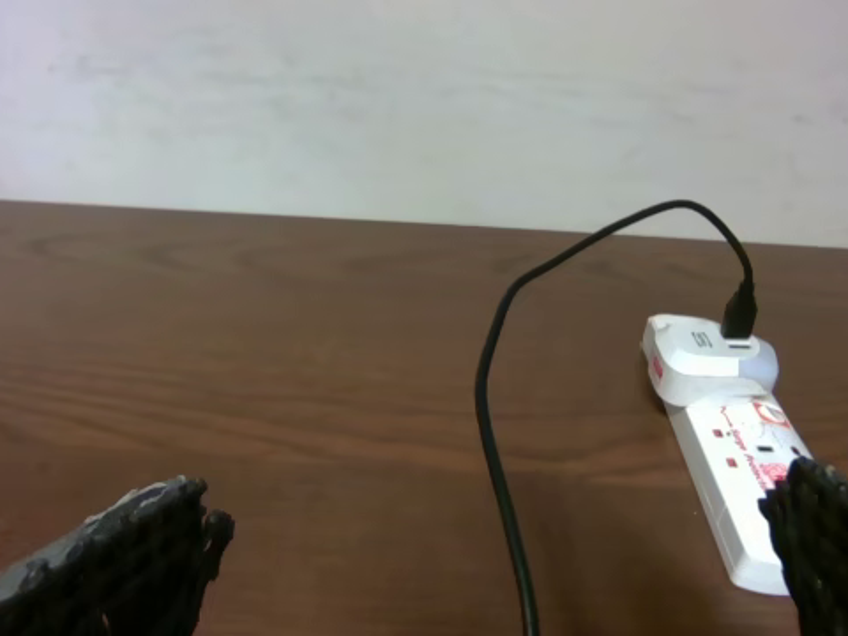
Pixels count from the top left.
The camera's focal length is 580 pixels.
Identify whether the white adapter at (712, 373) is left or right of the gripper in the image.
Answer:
With respect to the fingers, the white adapter at (712, 373) is located on the right.
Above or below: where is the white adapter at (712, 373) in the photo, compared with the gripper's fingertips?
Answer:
The white adapter at (712, 373) appears above the gripper's fingertips in the photo.
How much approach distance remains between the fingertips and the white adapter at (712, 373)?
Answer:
Along the tool axis, the white adapter at (712, 373) sits beyond the tool tip by 0.232 m.
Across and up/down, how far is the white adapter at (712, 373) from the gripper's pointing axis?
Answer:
To line the gripper up with the white adapter at (712, 373) in its own frame, it should move 0.145 m to the right and 0.106 m down.
